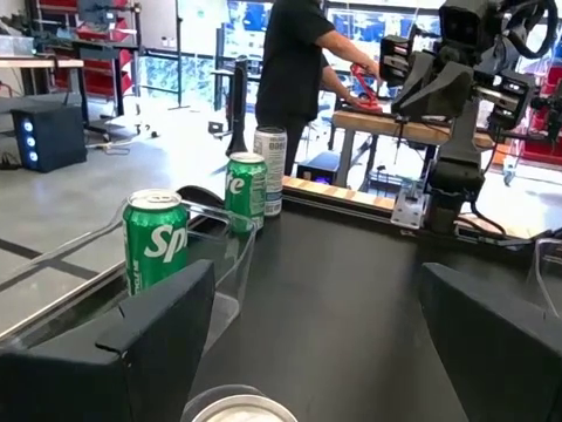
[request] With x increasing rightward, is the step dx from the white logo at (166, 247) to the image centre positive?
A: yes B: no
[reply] A
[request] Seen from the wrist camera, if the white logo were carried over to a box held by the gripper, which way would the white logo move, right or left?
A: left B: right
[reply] B
